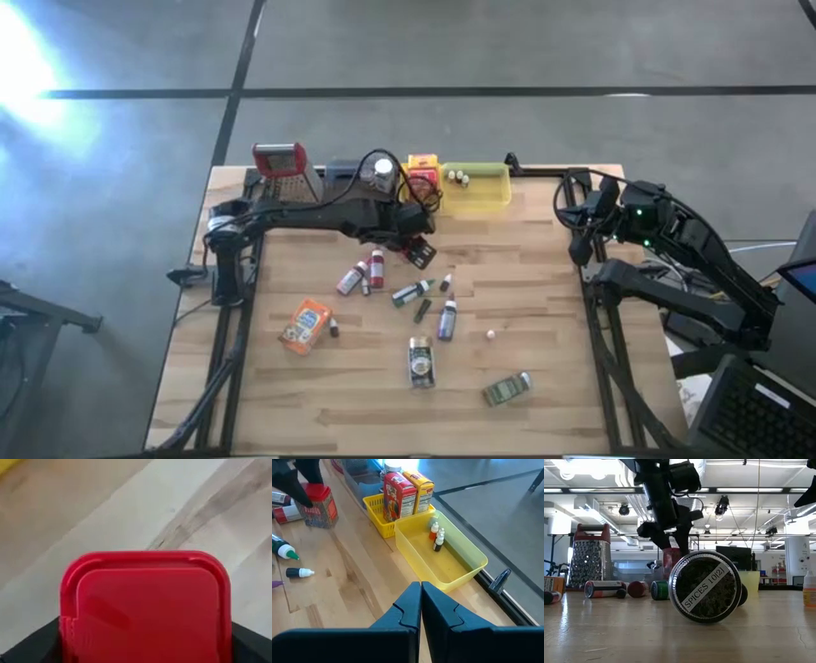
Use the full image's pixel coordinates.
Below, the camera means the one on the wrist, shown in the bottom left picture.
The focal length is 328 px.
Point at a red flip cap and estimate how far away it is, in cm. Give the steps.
Location: (146, 637)
Opposite edges: (63, 654), (232, 650)
Size in the image = √((232 − 63)² + (654 − 650)²) = 169 px
Actual size ≈ 4.6 cm
Distance from the camera = focal length × actual size / size in the image = 328 × 4.6 / 169 = 8.9 cm
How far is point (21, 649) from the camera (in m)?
0.079
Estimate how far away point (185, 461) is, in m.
0.214
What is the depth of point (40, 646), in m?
0.082
